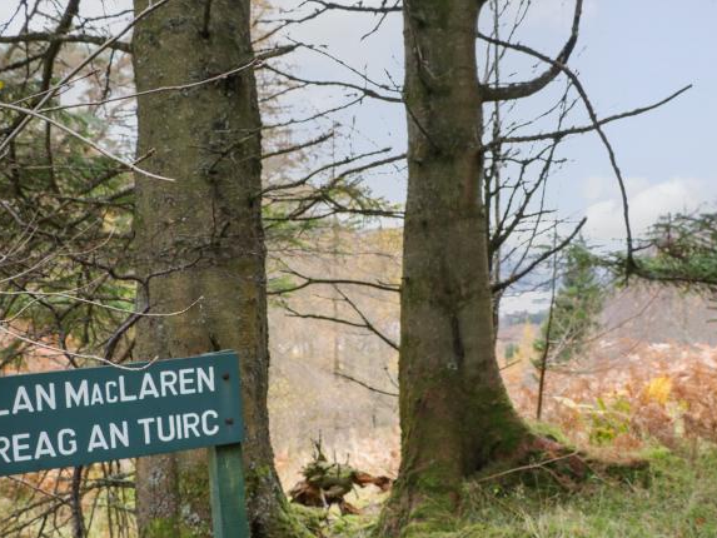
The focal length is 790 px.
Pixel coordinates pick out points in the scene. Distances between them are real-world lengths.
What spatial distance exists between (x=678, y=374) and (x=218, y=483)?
7.25 meters

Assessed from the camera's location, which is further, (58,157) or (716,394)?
(716,394)

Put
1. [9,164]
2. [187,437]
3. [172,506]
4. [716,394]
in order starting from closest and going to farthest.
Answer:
[187,437] < [172,506] < [9,164] < [716,394]

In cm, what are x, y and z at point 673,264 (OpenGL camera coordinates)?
(206, 3, -512)

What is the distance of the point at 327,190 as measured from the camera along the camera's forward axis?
4647 millimetres

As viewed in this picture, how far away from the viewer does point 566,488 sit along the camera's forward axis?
4621 millimetres

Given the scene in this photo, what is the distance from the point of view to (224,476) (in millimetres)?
2858

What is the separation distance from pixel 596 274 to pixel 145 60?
3.35 m

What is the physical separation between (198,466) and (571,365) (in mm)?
5622

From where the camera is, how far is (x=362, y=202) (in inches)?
243

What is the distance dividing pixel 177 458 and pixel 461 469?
5.47ft

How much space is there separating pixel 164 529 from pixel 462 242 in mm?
2293

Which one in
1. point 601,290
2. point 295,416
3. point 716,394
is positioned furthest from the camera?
point 295,416

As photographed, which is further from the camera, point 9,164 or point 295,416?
point 295,416

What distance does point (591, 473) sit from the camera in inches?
187

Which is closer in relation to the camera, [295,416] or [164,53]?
[164,53]

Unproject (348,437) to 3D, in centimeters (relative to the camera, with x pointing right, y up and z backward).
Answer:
(-24, -399, -1883)

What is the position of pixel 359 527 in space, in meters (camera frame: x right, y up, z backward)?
(0.01, -1.64, -5.05)

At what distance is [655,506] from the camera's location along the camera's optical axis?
4395 millimetres

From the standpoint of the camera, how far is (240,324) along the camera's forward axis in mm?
4036

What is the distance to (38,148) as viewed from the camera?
231 inches

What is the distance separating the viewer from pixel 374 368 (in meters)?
19.8

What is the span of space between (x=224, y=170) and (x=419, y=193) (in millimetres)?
1302
